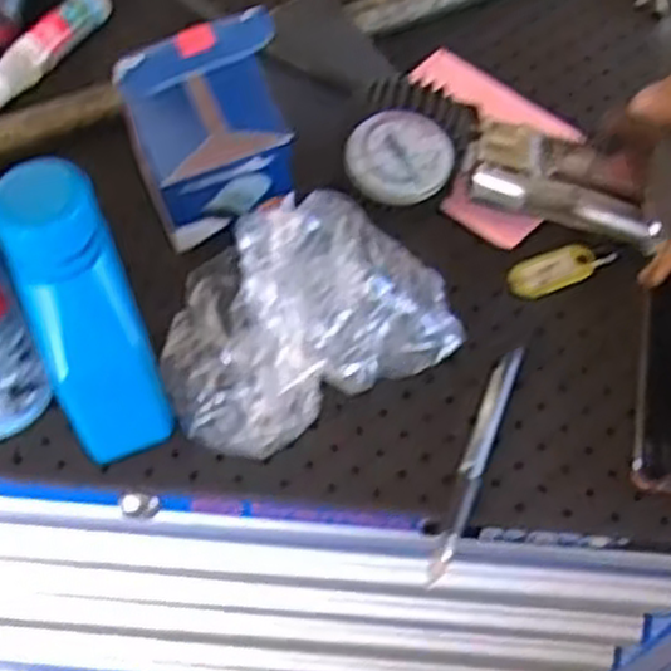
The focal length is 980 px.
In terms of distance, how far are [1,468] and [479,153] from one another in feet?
0.979

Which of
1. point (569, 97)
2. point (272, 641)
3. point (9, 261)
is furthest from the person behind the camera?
point (272, 641)

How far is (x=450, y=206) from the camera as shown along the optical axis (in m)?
0.550

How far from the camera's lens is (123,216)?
572 mm

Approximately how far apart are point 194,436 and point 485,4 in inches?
13.83

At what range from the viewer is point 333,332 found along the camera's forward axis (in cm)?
42.4

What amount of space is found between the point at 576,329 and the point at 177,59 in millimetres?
244

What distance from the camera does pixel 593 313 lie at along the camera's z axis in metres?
0.522

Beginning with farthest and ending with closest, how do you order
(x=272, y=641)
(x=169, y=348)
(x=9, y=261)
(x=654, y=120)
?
1. (x=272, y=641)
2. (x=169, y=348)
3. (x=654, y=120)
4. (x=9, y=261)

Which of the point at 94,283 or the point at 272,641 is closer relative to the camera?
the point at 94,283

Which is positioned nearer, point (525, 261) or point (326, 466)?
point (326, 466)

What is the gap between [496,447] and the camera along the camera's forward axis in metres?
0.488

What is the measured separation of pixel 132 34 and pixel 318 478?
32.3 centimetres

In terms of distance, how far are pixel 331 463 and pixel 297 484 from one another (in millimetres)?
20

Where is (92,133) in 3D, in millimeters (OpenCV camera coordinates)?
(-143, -119, 572)

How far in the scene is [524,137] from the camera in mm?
543

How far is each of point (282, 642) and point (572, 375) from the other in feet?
1.242

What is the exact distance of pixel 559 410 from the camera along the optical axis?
1.633 feet

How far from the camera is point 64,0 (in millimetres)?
617

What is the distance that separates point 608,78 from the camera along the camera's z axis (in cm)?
61.5

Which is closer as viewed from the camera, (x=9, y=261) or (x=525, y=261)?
(x=9, y=261)

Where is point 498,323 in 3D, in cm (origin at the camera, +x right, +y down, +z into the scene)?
(8.6, -0.6, 52.3)

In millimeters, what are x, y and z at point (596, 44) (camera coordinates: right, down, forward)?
(166, -185, 627)
